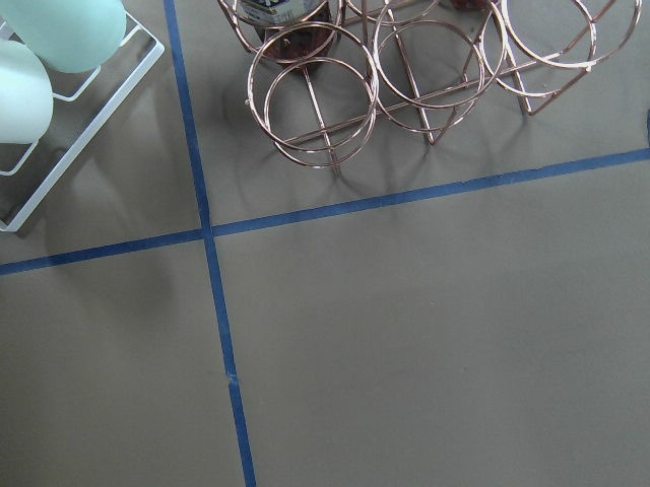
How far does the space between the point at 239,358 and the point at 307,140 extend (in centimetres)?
20.7

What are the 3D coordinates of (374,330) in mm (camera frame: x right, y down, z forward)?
(43, 75, 420)

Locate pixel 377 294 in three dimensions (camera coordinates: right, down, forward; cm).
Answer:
(4.6, 4.3, 42.0)

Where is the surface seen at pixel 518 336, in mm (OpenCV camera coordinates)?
(168, 79, 412)

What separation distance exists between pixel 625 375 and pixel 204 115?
437mm

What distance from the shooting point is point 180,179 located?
1.423 ft

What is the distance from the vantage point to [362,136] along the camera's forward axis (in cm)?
42.4

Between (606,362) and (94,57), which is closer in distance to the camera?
(94,57)

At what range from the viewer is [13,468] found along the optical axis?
0.441 metres

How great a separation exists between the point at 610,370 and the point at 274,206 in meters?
0.326

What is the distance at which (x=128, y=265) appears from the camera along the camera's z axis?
1.430ft

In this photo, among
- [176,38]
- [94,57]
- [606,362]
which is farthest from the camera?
[176,38]

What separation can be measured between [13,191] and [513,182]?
458 mm

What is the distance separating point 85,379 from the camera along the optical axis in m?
0.437

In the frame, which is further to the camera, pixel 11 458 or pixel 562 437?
pixel 11 458

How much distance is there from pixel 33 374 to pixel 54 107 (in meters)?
0.252

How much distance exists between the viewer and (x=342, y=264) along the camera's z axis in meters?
0.423

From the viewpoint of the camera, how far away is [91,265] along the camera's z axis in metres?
0.438

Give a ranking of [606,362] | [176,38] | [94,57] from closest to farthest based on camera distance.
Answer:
[94,57] → [606,362] → [176,38]

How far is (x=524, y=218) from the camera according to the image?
413mm

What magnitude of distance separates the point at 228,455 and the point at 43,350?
0.198 metres

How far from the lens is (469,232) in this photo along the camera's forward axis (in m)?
0.416

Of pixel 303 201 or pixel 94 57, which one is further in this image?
pixel 303 201
